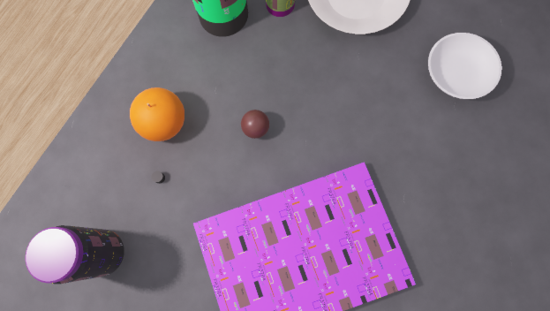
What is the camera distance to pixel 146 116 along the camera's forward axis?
1.744 feet

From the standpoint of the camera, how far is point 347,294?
1.758 feet

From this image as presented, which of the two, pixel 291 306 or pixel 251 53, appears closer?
pixel 291 306

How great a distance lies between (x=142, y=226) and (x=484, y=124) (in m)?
0.495

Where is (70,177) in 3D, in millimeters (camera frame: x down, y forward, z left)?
(31, 582, 292)

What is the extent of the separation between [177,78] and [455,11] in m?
0.424

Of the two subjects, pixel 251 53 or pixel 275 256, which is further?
pixel 251 53

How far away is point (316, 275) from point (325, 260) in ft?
0.073

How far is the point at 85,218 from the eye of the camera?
0.570 metres

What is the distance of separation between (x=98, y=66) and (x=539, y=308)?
146.2 centimetres

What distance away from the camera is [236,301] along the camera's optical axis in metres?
0.534

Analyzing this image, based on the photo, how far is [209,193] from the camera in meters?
0.577

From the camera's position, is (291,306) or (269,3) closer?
(291,306)

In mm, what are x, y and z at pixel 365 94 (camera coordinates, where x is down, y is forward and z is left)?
(-88, 607, -129)

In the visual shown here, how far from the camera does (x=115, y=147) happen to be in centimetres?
59.1

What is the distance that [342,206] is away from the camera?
0.559m

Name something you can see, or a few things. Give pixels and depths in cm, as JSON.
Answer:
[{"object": "ball", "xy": [255, 124], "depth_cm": 55.7}, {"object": "bowl", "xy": [464, 65], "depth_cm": 61.1}, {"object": "book", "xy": [301, 255], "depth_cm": 54.6}]

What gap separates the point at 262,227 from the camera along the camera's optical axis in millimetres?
554
